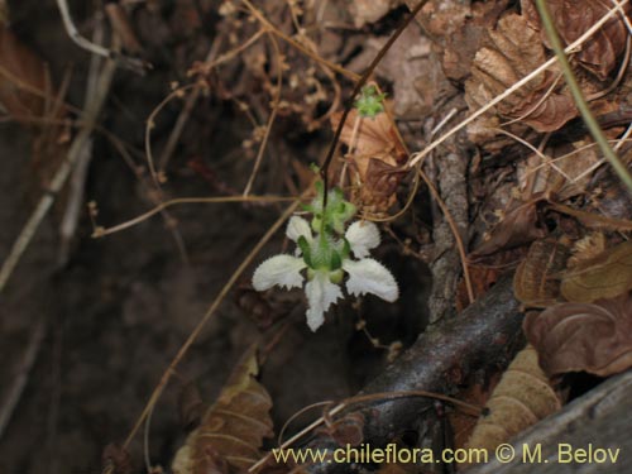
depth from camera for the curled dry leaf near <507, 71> ~24.3 cm
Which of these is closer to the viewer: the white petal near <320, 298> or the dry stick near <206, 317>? the white petal
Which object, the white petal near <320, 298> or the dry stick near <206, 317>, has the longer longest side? the dry stick
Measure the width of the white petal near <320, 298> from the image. ~0.6 cm
